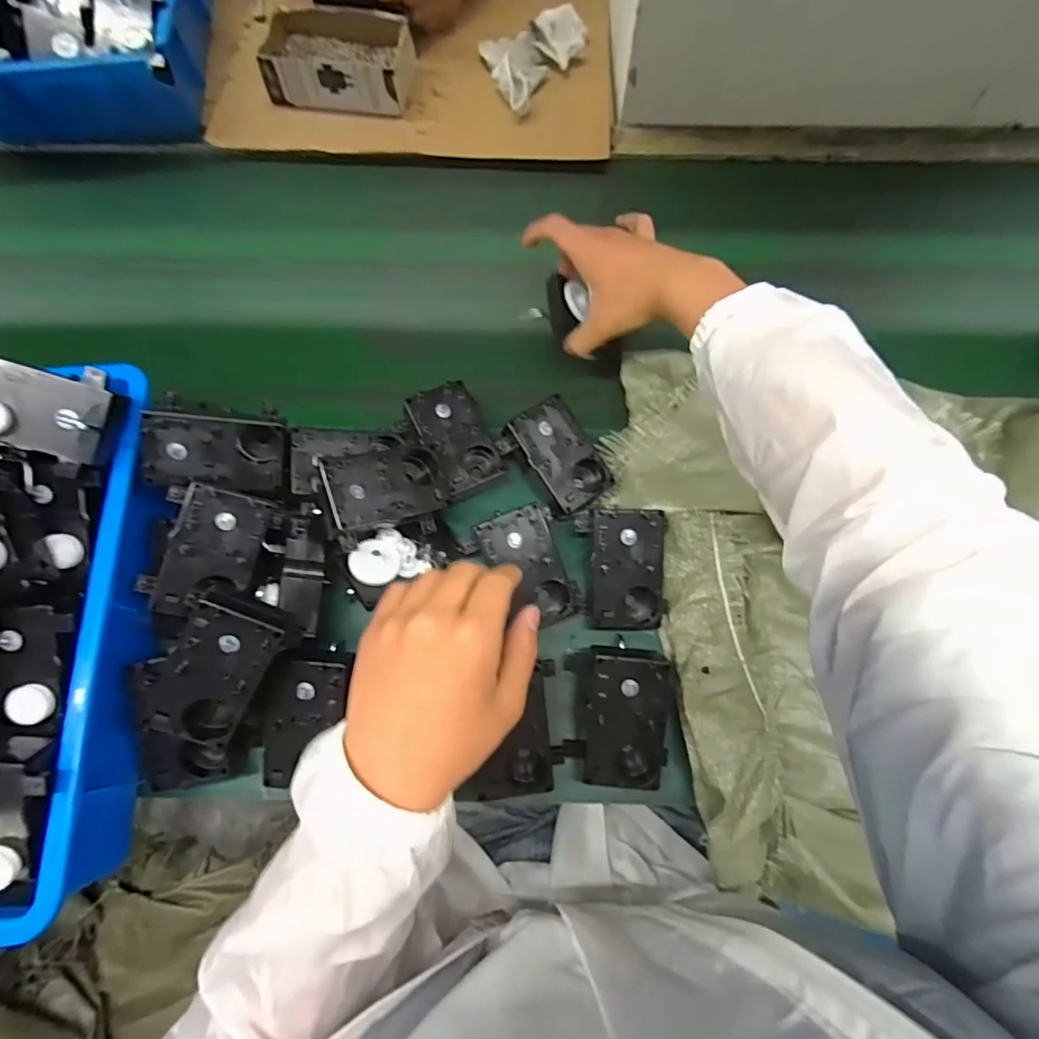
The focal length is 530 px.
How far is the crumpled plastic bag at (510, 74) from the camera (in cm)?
68.9
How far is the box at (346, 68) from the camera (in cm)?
68.4
